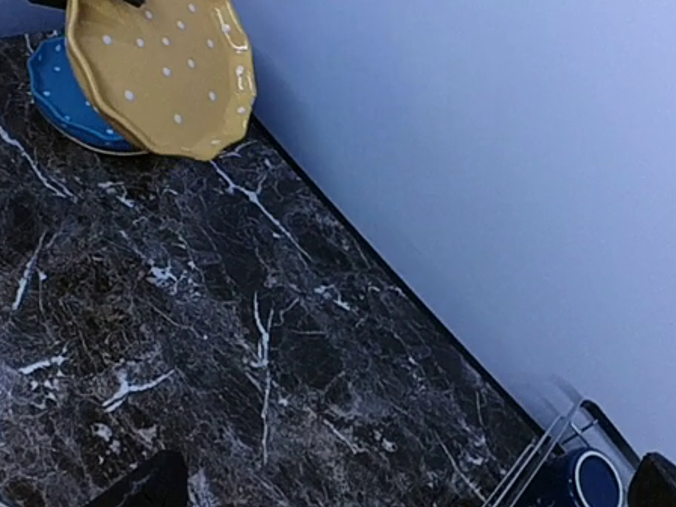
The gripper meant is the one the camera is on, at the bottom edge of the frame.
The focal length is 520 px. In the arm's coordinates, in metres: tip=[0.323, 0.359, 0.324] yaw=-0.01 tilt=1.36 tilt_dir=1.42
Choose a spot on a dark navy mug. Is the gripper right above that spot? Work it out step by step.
Dark navy mug: pixel (581, 483)
Spot straight below the gripper: below the image
Error right in the image ≈ 0.314 m
Error up in the image ≈ 0.125 m
Image right, in the arm's axes = (cos(yaw), sin(yaw)) = (cos(-0.01), sin(-0.01)) = (1.000, -0.010)
Image up, in the arm's axes = (-sin(yaw), cos(yaw)) = (0.010, 1.000)
Move = error right × image right + error up × image up = 0.314 × (1.000, -0.010) + 0.125 × (0.010, 1.000) = (0.315, 0.122) m
Target = tip + move = (0.323, 0.359) + (0.315, 0.122) = (0.638, 0.481) m
Length of the move = √(0.315² + 0.122²) = 0.338 m
Lined up (within 0.02 m)? 0.338 ≥ 0.02, so no
